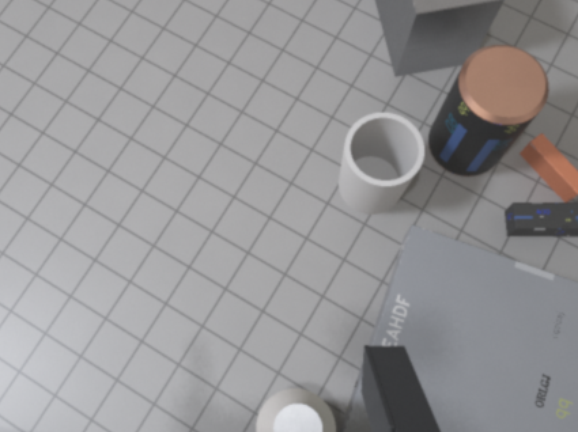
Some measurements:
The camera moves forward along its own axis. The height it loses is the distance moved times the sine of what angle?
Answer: About 74 degrees
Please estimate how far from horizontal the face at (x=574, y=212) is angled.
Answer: About 0 degrees
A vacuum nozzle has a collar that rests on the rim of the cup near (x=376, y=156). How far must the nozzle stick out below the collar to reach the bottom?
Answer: About 3.1 inches
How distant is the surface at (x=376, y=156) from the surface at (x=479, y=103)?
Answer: About 5.1 inches
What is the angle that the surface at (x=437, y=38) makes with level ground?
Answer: About 90 degrees
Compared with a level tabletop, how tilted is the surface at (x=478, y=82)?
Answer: About 0 degrees
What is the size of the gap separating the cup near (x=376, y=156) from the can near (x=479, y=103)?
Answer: About 1.2 inches
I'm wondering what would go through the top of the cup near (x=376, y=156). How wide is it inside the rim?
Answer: About 2.1 inches
